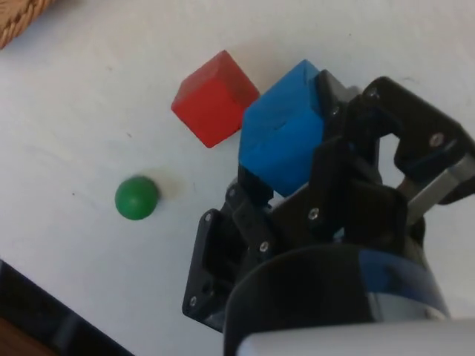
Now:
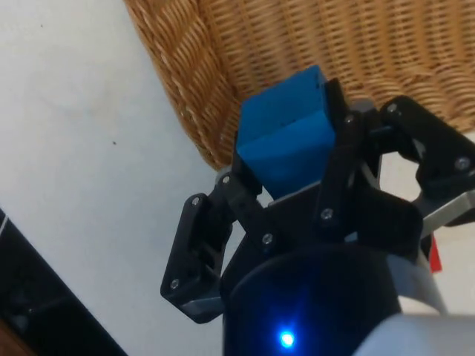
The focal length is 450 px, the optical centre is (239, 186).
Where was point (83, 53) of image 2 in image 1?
out of view
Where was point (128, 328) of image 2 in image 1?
[47, 275]
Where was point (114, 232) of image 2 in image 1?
out of view
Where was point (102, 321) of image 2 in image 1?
[22, 271]
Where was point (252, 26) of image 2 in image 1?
out of view
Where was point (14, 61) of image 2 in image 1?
out of view
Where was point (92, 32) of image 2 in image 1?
out of view
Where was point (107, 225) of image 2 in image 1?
out of view
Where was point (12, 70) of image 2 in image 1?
out of view
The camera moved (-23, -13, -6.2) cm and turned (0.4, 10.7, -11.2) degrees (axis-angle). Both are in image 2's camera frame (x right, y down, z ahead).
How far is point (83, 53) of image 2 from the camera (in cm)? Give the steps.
Match in image 1: out of view, so can't triangulate
Estimated depth ≈ 37.6 cm
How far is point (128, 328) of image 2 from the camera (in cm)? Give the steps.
Match in image 1: (47, 275)
Lens distortion: small
Without the rotation = (47, 275) rotated by (-0.4, -10.7, 11.2) degrees = (-78, 236)
Parallax in x = -78 − 128 = -206 px
Pixels from centre = -78 − 239 = -317 px
Depth = (focal length × move right − pixels from centre × move ahead) / parallax = (450 × (-23) − (-317) × (-6.2)) / (-206) = (-10350 − 1965.4) / (-206) = -12315.4 / (-206) = 59.8 cm
